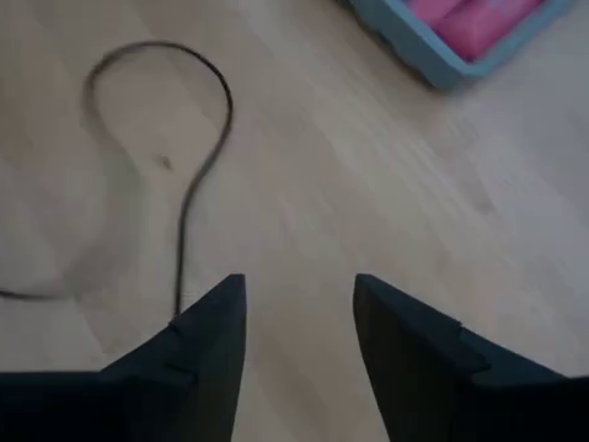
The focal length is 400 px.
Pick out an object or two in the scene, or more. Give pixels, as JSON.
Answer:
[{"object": "thin black cord", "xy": [185, 211]}]

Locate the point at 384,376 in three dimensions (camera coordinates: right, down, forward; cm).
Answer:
(1.9, 3.3, 8.6)

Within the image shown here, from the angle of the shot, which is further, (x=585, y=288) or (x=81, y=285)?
(x=585, y=288)

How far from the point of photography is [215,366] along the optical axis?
0.213 ft

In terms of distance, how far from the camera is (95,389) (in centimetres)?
3.3

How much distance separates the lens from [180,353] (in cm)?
6.1

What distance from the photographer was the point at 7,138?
0.529 feet

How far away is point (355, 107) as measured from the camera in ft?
0.662

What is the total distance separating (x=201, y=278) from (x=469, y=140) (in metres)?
0.150

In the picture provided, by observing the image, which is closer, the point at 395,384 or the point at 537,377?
the point at 537,377

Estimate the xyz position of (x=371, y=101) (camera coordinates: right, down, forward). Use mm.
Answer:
(38, -60, 205)

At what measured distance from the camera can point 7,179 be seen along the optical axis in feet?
0.514

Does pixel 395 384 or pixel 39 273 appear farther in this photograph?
pixel 39 273

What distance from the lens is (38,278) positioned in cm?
14.9

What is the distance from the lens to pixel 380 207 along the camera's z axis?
18.9 cm

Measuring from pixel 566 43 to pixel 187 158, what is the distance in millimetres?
228

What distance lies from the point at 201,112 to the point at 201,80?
0.017 meters

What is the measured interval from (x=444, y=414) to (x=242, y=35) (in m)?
0.191
